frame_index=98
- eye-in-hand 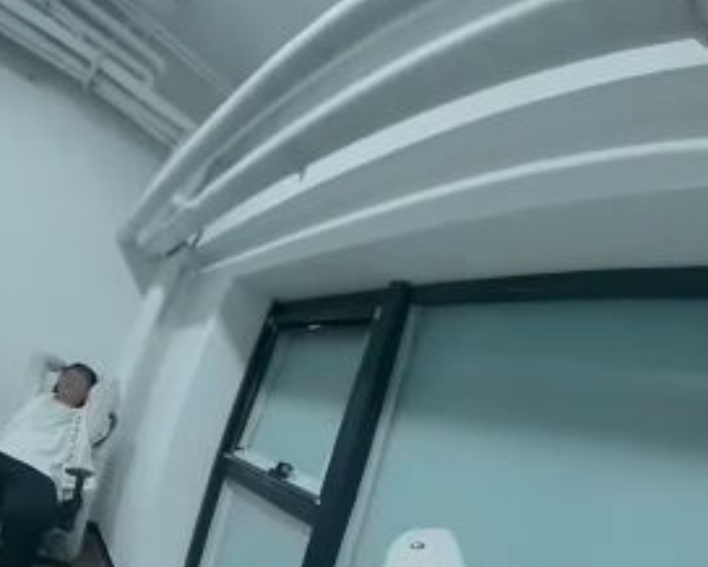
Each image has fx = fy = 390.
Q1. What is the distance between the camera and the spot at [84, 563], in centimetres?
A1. Approximately 179 centimeters.

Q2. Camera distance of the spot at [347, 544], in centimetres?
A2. 114 centimeters, roughly.

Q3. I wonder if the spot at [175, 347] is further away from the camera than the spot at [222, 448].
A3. yes

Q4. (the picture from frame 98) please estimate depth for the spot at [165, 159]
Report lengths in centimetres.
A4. About 294 centimeters from the camera.

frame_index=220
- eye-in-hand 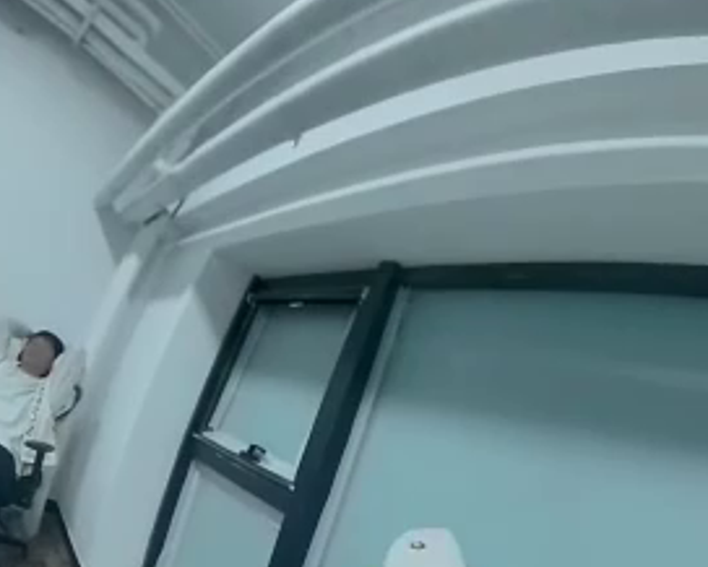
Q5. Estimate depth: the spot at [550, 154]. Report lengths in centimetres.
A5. About 90 centimeters from the camera.

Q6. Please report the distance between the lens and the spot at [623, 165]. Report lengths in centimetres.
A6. 74 centimeters from the camera.

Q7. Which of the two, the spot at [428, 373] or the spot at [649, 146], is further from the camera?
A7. It would be the spot at [428, 373].

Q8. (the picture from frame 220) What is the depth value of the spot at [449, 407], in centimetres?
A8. Depth: 108 centimeters.

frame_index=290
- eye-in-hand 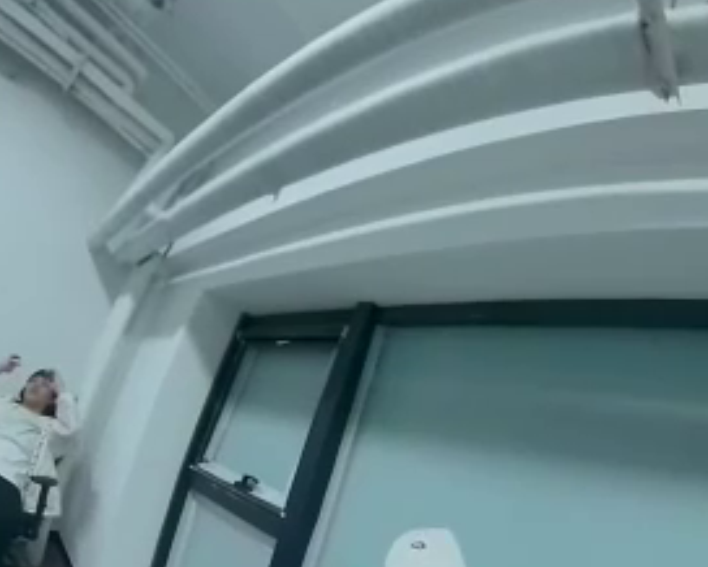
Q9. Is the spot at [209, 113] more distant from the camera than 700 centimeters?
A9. no

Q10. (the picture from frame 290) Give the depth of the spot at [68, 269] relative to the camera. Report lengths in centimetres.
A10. Around 250 centimeters.

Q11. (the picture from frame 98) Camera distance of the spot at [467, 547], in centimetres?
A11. The depth is 87 centimeters.

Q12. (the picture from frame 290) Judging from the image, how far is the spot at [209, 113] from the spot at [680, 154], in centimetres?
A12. That's roughly 298 centimeters.

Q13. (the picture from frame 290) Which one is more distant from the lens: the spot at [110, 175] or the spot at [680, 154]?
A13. The spot at [110, 175] lies farther out.

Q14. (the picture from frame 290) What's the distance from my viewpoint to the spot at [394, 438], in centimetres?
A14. I'd say 123 centimeters.

